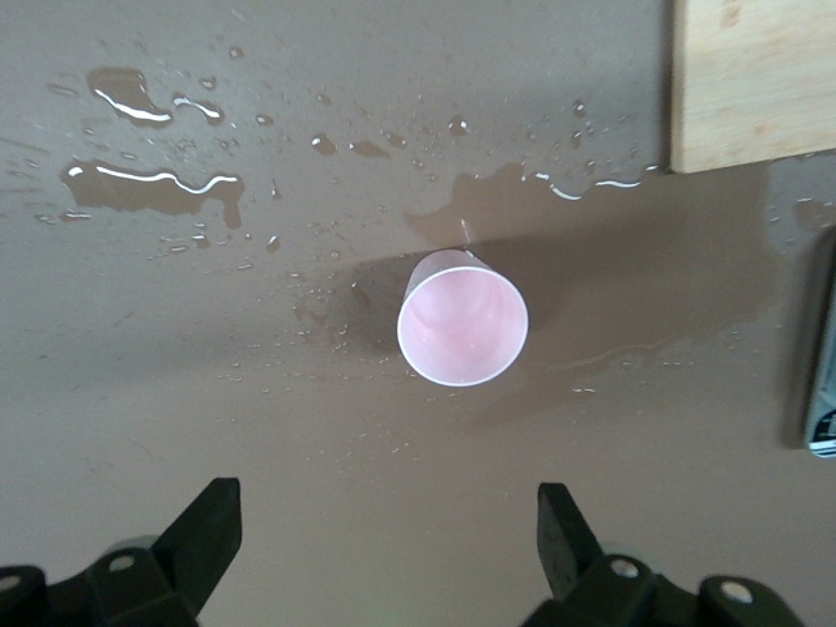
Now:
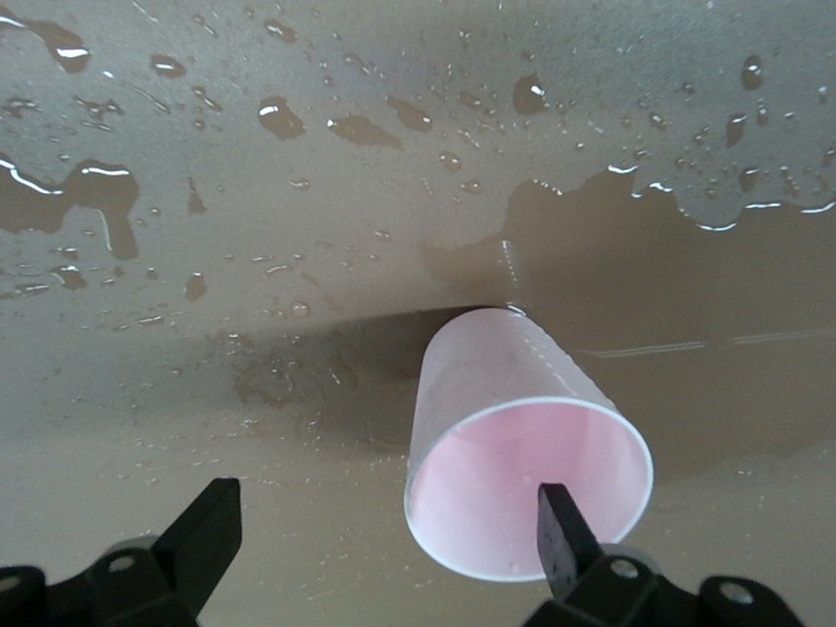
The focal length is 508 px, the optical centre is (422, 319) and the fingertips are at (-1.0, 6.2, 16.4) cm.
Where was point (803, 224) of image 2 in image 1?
[625, 193]
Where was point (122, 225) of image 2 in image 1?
[233, 209]
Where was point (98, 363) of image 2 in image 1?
[212, 296]
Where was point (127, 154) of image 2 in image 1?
[239, 168]
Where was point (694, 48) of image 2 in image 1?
[545, 98]
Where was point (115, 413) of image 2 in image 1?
[219, 330]
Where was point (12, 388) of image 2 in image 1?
[159, 315]
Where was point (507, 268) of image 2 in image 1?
[456, 225]
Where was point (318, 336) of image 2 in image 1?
[345, 273]
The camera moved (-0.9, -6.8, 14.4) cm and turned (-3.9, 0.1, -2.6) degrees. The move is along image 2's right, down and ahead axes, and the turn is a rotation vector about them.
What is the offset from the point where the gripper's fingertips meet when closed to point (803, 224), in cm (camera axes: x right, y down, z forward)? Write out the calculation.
In image 1: (625, 193)
Lens distortion: small
Without the rotation = (625, 193) rotated by (3.9, -0.1, 2.6) degrees = (634, 165)
Parallax in x = 634 - 803 = -169 px
Pixels from centre = 634 - 422 = 212 px
Depth = (focal length × move right - pixels from centre × move ahead) / parallax = (508 × (-0.9) - 212 × 14.4) / (-169) = (-457.2 - 3052.8) / (-169) = -3510 / (-169) = 20.8 cm
Right of the camera ≈ 15.8 cm
Down from the camera ≈ -3.9 cm
Offset = (right, down, depth) - fingertips = (15.8, -3.9, 20.8) - (-1.0, 6.2, 16.4) = (16.8, -10.1, 4.4) cm
Is that point where the fingertips would close? no
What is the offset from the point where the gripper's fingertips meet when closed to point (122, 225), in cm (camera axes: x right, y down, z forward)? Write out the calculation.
In image 1: (233, 209)
Lens distortion: small
Without the rotation = (233, 209) rotated by (3.9, -0.1, 2.6) degrees = (235, 163)
Parallax in x = 235 - 122 = 113 px
Pixels from centre = 235 - 422 = -187 px
Depth = (focal length × move right - pixels from centre × move ahead) / parallax = (508 × (-0.9) - (-187) × 14.4) / 113 = (-457.2 - (-2692.8)) / 113 = 2235.6 / 113 = 19.8 cm
Right of the camera ≈ -11.9 cm
Down from the camera ≈ -3.7 cm
Offset = (right, down, depth) - fingertips = (-11.9, -3.7, 19.8) - (-1.0, 6.2, 16.4) = (-10.9, -9.9, 3.4) cm
Is that point where the fingertips would close? no
